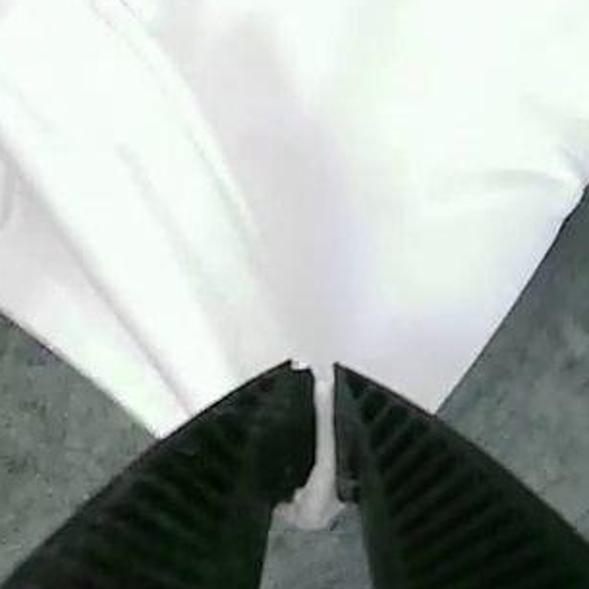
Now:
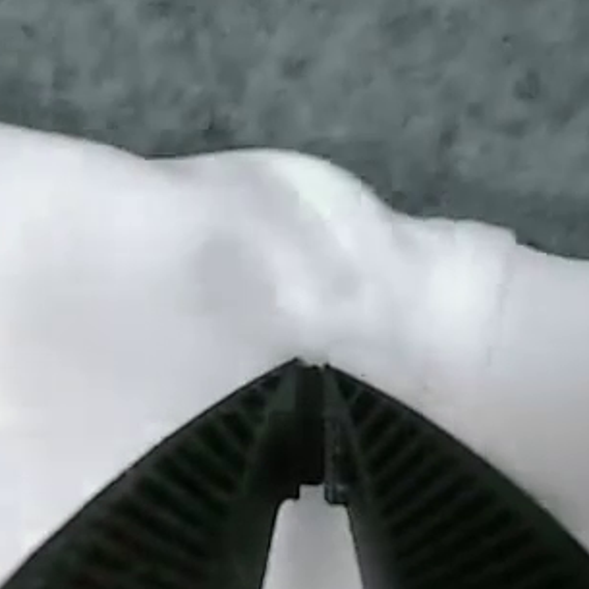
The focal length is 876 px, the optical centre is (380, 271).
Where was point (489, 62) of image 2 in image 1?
out of view
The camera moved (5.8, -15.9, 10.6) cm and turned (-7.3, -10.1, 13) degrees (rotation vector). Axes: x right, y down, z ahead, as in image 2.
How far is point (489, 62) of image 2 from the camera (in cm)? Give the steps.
In image 1: out of view, so can't triangulate
Depth by eye: about 10.7 cm
